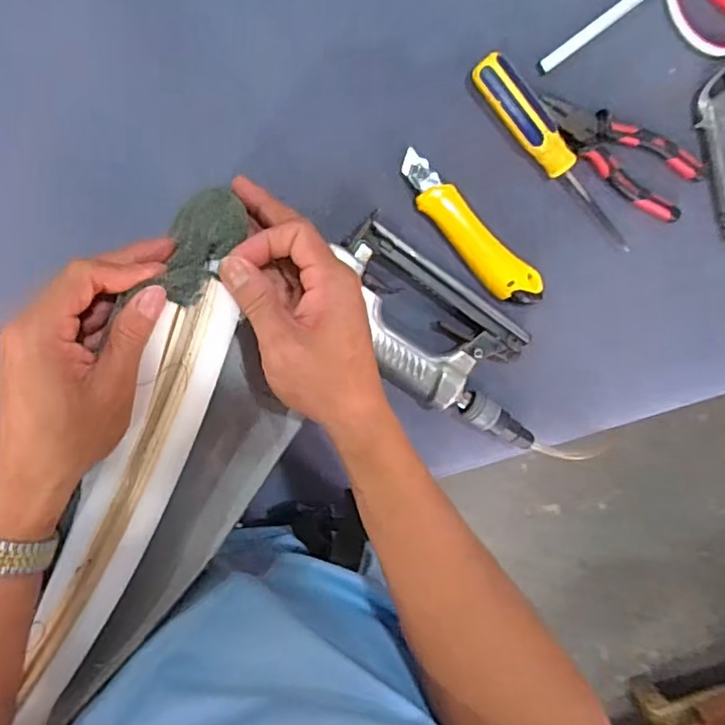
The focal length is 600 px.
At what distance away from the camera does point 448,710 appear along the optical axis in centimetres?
33.6

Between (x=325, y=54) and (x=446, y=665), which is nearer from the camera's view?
(x=446, y=665)

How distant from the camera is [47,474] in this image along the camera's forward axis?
0.936 feet

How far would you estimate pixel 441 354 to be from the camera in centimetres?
54.4

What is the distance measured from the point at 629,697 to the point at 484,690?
1.392 metres

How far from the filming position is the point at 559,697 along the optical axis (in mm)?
323

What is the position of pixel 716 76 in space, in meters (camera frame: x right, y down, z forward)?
(0.296, -0.243, 0.534)

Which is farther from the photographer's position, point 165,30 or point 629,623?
point 629,623

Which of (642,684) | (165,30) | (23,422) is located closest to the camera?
(23,422)

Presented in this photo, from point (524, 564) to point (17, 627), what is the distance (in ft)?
4.190

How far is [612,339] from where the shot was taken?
57.2 centimetres

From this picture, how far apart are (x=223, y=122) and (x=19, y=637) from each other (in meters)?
0.405

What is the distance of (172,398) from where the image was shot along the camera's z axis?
0.344 metres

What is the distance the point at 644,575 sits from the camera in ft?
4.707

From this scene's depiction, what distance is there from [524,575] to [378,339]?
3.546ft

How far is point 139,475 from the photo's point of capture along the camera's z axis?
1.144 feet

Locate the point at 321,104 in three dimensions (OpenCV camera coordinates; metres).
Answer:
(-0.037, -0.218, 0.499)

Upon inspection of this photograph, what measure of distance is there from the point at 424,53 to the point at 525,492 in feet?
3.525

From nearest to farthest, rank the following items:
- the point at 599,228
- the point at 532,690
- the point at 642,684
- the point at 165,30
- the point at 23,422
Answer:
1. the point at 23,422
2. the point at 532,690
3. the point at 165,30
4. the point at 599,228
5. the point at 642,684

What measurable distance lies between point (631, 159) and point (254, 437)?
0.401 m

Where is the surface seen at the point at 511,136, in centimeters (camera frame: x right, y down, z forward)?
(12.3, -19.1, 51.5)

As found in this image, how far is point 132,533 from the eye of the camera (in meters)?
0.345
